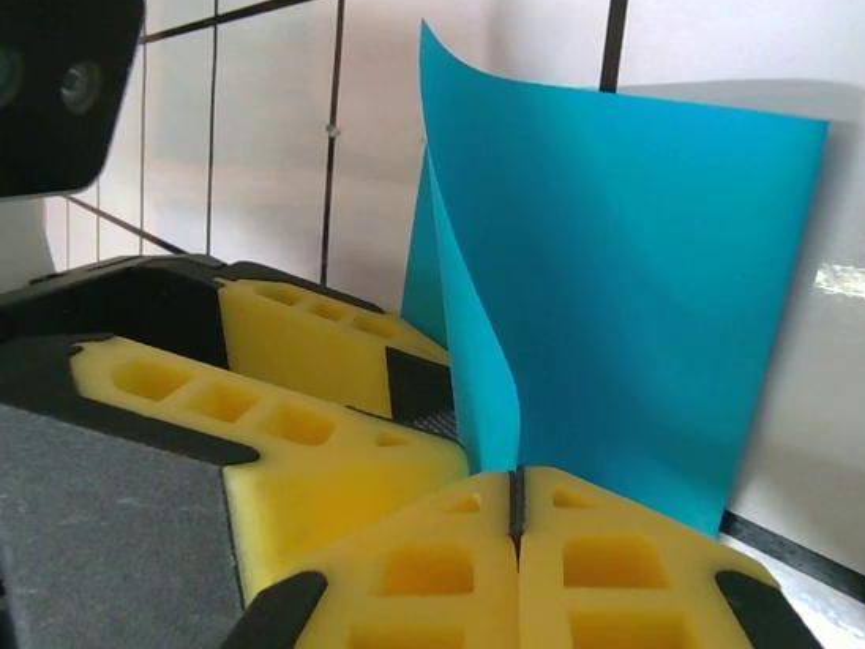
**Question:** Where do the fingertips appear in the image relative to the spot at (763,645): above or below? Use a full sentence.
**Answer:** The fingertips appear above the spot at (763,645) in the image.

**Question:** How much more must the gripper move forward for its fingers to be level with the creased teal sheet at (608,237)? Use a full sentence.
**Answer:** Only counting the approach direction, the creased teal sheet at (608,237) is forward of the fingertip plane by 3.5 cm.

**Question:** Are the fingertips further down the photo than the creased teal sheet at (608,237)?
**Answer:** Yes.

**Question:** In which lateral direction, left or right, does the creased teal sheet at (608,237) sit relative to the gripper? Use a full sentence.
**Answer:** With the gripper as reference, the creased teal sheet at (608,237) sits to the right.

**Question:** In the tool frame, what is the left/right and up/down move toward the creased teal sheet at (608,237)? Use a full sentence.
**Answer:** To center the creased teal sheet at (608,237) on the tool axis, the gripper moves 1.6 cm to the right and 2.9 cm up.

